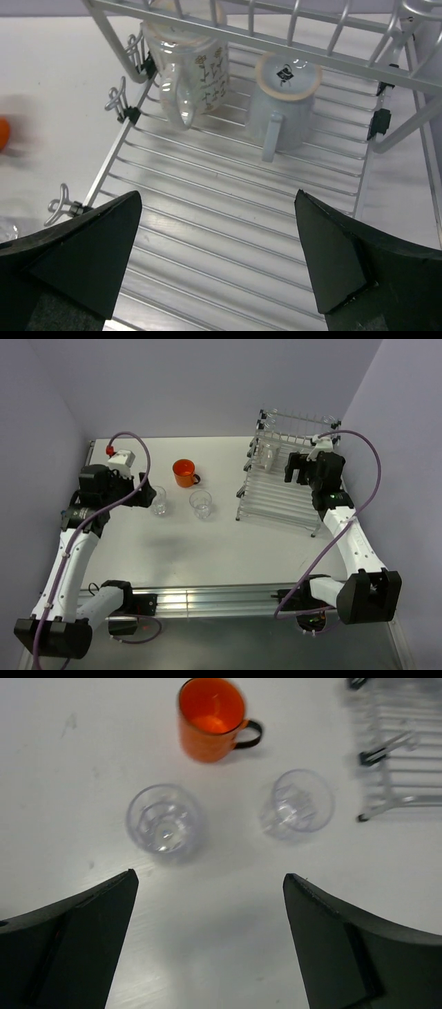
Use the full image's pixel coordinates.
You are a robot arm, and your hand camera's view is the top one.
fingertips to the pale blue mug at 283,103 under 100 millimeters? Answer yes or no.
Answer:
No
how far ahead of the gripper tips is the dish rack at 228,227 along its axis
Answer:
8.5 centimeters
